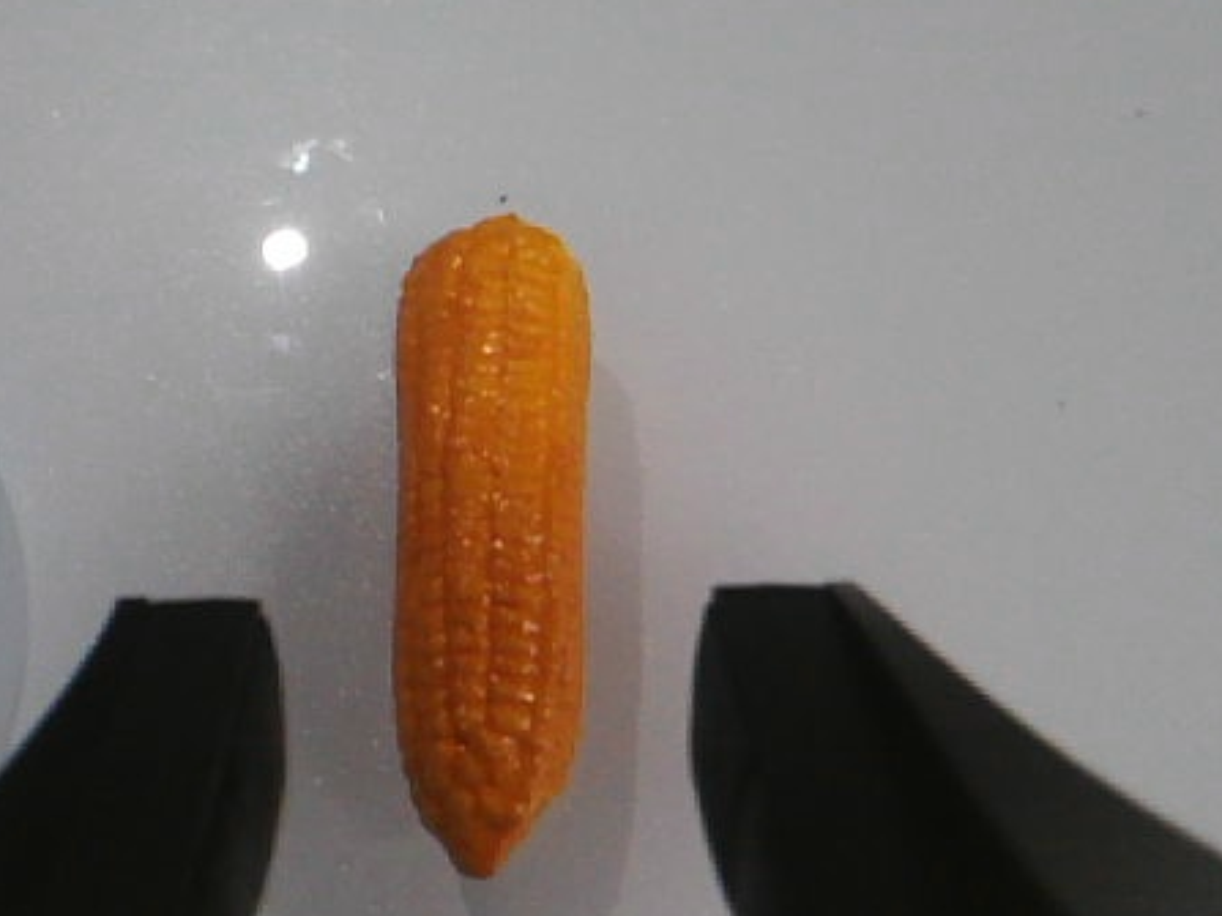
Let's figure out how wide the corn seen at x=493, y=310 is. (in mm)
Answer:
approx. 37 millimeters
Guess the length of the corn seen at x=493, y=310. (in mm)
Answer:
approx. 135 millimeters
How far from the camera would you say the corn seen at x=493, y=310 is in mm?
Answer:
approx. 286 millimeters
